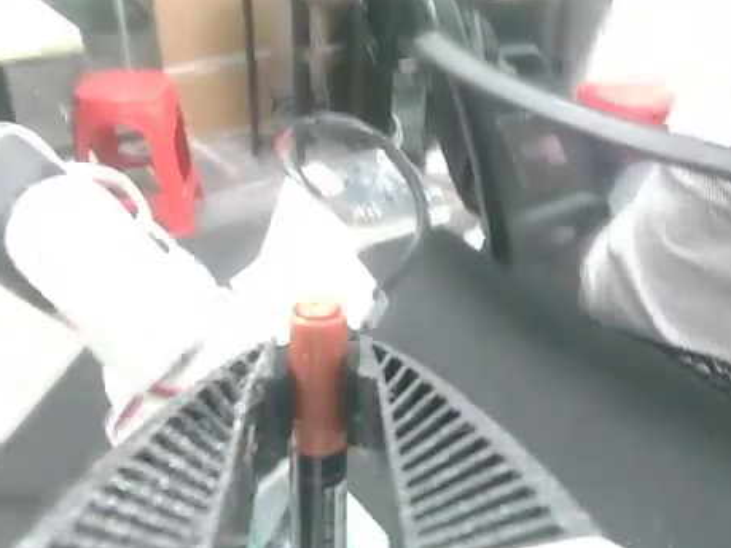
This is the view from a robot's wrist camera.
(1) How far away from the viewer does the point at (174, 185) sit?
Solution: 185.4 cm.
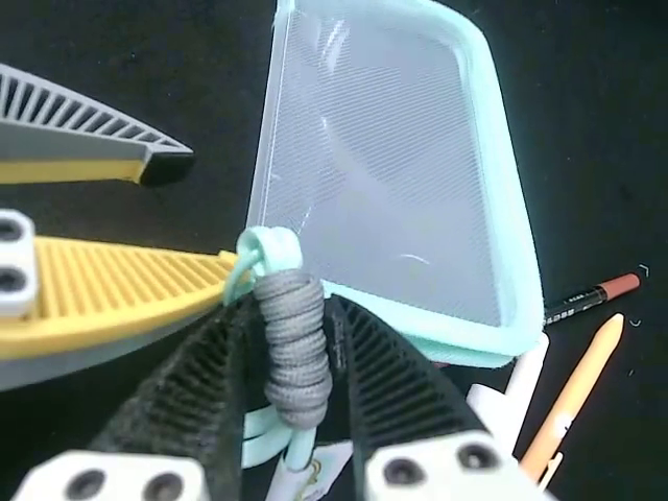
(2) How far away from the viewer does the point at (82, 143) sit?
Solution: 13.6 cm.
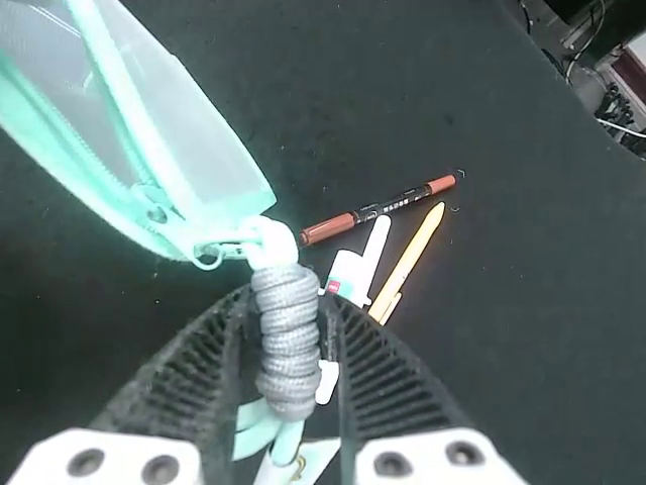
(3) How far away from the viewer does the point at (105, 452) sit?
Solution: 7.3 cm.
